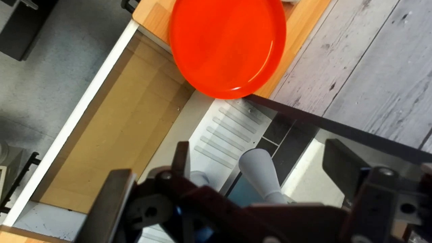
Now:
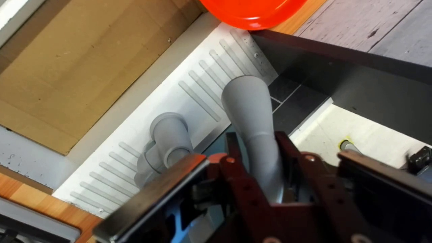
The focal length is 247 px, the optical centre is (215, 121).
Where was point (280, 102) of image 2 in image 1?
[278, 145]
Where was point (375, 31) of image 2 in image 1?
[334, 84]
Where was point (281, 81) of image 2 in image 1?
[275, 125]
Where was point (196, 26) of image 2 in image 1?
[197, 95]
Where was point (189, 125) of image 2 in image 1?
[208, 177]
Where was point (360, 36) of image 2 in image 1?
[324, 89]
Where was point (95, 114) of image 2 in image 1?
hidden
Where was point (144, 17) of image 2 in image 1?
[156, 98]
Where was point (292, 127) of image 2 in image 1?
[290, 166]
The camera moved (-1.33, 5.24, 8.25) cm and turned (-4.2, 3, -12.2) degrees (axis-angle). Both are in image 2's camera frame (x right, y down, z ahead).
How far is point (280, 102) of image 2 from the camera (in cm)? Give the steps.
Match in image 1: (278, 145)
Lens distortion: small
Corrected for the turn = (278, 145) rotated by (4.2, -3, 12.2) degrees = (260, 138)
Parallax in y = 138 − 102 = 36 px
Pixels from centre = 138 − 121 = 17 px
Depth = (focal length × move down − pixels from centre × move ahead) ÷ parallax = (247 × 5.24 − 17 × 8.25) ÷ 36 = (1294.28 − 140.25) ÷ 36 = 1154.03 ÷ 36 = 32.1 cm
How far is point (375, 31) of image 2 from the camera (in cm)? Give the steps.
Match in image 1: (334, 84)
Lens distortion: small
Corrected for the turn = (334, 84) rotated by (4.2, -3, 12.2) degrees = (326, 91)
Parallax in y = 91 − 31 = 60 px
Pixels from centre = 91 − 121 = -30 px
Depth = (focal length × move down − pixels from centre × move ahead) ÷ parallax = (247 × 5.24 − (-30) × 8.25) ÷ 60 = (1294.28 − (-247.5)) ÷ 60 = 1541.78 ÷ 60 = 25.7 cm
